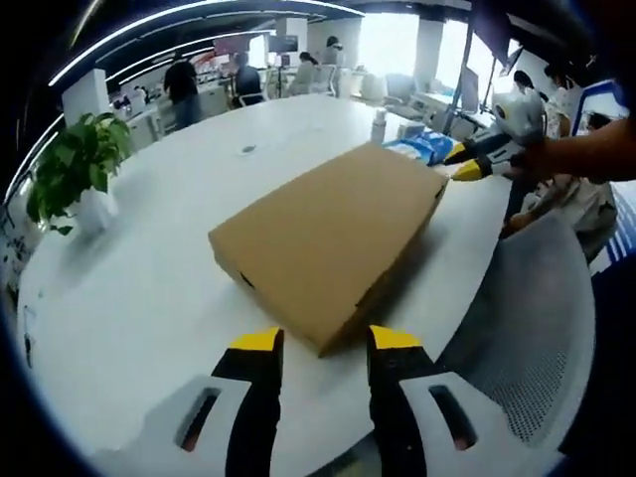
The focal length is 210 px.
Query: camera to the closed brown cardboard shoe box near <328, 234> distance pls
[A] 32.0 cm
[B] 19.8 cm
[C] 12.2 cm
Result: B
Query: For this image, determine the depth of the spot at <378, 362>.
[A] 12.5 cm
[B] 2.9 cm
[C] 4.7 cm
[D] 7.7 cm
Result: D
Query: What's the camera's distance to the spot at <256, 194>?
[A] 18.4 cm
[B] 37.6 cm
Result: B
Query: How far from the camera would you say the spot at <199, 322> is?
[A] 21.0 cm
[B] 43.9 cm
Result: A
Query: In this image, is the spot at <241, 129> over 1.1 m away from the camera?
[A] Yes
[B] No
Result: B
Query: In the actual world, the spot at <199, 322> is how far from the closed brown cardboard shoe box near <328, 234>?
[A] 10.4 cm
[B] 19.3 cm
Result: B
